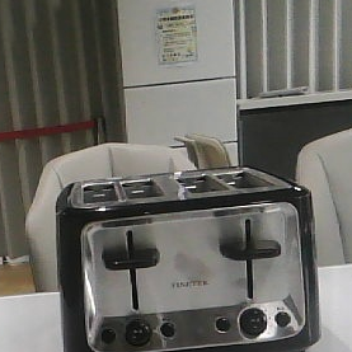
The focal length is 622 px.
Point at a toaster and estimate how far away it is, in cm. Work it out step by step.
Location: (188, 271)
Endpoints: (57, 277), (314, 256)
Apparent size = sqrt((314 - 57)^2 + (277 - 256)^2) = 258 px
Actual size ≈ 24.8 cm
Distance = focal length * actual size / apparent size = 622 * 24.8 / 258 = 59.8 cm
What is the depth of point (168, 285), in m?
0.60
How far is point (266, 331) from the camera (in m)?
0.60
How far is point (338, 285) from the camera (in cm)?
82.2
